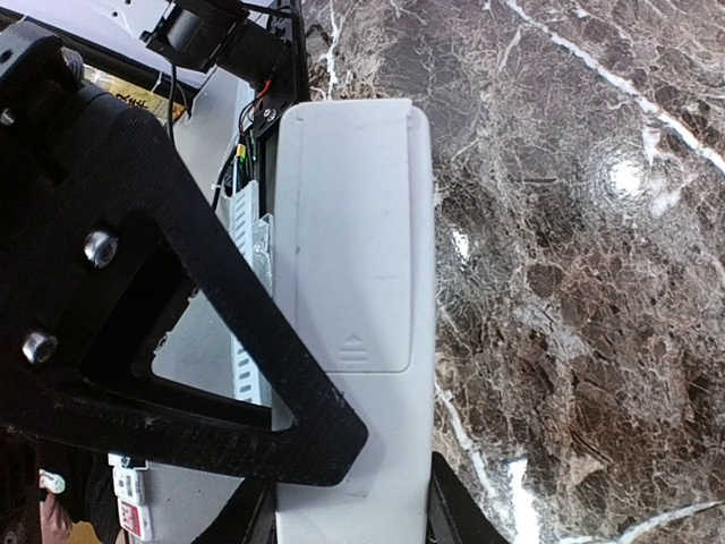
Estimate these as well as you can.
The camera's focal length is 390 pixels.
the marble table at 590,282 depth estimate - 145 mm
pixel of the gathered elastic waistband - not in this picture
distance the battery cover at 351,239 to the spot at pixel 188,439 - 51 mm
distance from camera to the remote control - 80 mm
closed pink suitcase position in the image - not found
